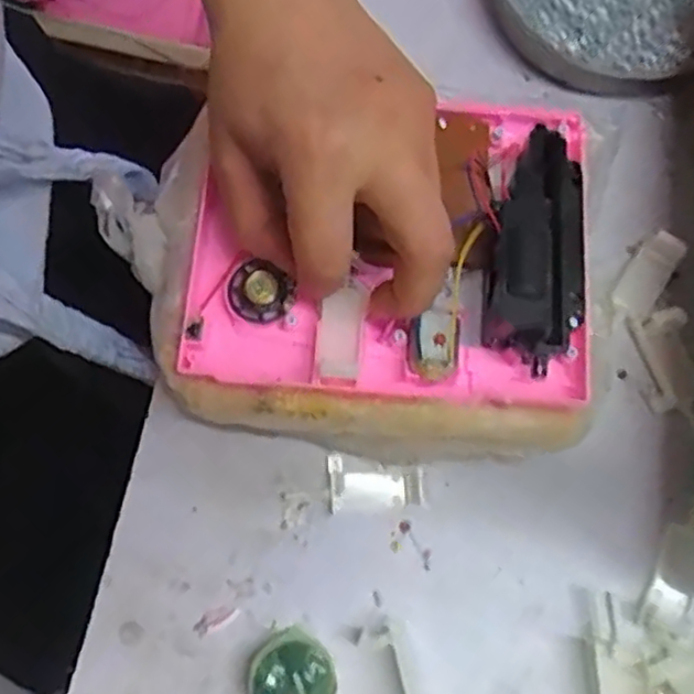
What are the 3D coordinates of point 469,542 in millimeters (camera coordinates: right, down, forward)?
(51, 81, 316)

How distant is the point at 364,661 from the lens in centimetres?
30.2

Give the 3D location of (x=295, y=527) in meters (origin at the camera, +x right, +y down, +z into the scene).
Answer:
(-0.022, 0.075, 0.317)

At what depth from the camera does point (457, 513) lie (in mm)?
320

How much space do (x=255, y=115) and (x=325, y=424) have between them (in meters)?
0.119

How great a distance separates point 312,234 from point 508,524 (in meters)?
0.151

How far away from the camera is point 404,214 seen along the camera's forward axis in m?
0.252

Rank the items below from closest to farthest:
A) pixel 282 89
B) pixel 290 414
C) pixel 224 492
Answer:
pixel 282 89, pixel 290 414, pixel 224 492

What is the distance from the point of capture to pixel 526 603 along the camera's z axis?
310 millimetres

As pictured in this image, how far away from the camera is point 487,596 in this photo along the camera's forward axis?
311mm

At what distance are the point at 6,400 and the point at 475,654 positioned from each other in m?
0.261

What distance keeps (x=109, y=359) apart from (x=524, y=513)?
218mm

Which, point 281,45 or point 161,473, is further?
point 161,473

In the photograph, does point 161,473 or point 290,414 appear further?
point 161,473

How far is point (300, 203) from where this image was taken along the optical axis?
0.256m

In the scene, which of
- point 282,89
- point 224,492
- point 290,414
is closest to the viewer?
point 282,89

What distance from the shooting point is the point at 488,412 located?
0.291m

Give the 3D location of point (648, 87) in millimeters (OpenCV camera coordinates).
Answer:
(147, -127, 352)

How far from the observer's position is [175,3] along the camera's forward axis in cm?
68.0

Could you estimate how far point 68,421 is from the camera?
388mm

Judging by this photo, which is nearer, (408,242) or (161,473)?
(408,242)

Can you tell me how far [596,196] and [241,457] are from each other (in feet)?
0.667

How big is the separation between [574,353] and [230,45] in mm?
179
